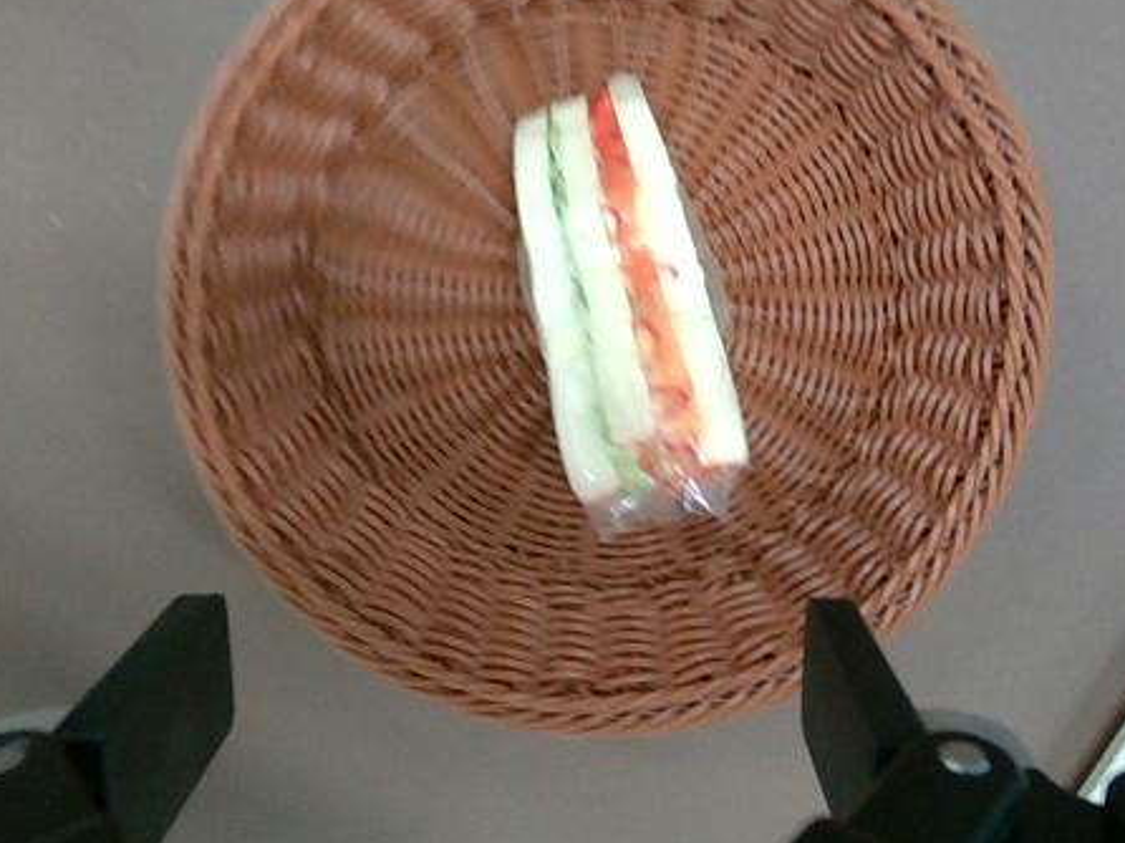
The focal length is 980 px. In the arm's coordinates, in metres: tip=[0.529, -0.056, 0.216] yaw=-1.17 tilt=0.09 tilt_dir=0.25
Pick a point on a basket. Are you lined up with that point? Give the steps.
Basket: pixel (356, 374)
Spot straight below the gripper: (554, 402)
Gap right in the image ~ -0.074 m
Gap up in the image ~ 0.011 m
Image right, in the arm's axes = (cos(yaw), sin(yaw)) = (cos(-1.17), sin(-1.17)) = (0.390, -0.921)
Image up, in the arm's axes = (-sin(yaw), cos(yaw)) = (0.921, 0.390)
Move = gap right * image right + gap up * image up = -0.074 * (0.390, -0.921) + 0.011 * (0.921, 0.390) = (-0.019, 0.072) m
Goal = tip + move = (0.529, -0.056) + (-0.019, 0.072) = (0.510, 0.016) m
Length of the move = sqrt((-0.019)**2 + 0.072**2) = 0.074 m
Lined up (within 0.02 m)? 0.074 >= 0.02, so no
